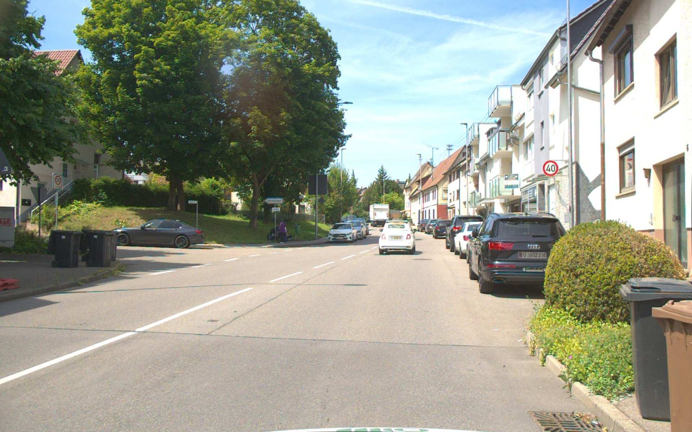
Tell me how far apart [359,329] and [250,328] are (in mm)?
1557

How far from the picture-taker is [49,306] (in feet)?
33.4

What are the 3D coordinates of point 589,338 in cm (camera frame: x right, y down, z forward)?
(236, 120, 578)

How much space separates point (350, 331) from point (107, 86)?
3327 centimetres

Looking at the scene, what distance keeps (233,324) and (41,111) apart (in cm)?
1208

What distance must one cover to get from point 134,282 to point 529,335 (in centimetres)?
1063

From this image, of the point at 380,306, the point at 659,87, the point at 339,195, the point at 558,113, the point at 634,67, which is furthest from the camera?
the point at 339,195

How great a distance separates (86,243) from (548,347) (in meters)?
14.9

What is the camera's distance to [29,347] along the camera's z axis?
22.8ft

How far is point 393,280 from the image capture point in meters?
15.0

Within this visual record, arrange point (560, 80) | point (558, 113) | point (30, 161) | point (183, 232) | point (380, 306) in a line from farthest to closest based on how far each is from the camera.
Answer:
point (183, 232) > point (558, 113) > point (560, 80) > point (30, 161) > point (380, 306)

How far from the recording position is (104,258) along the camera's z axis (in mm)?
17584

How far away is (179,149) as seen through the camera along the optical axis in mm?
36581

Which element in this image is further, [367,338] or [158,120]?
[158,120]

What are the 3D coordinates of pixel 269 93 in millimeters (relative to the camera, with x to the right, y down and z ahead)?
(-5209, -7184, 36634)

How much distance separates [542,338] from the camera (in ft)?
21.9

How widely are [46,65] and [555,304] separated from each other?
15.9 m

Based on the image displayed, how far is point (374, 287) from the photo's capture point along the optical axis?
1329cm

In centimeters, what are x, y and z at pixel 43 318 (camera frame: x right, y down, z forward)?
(-471, 155, 890)

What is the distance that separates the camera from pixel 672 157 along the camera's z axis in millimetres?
12691

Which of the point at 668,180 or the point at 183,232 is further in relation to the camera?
the point at 183,232

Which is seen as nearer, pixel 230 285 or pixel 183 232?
pixel 230 285

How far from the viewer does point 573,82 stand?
2236 centimetres
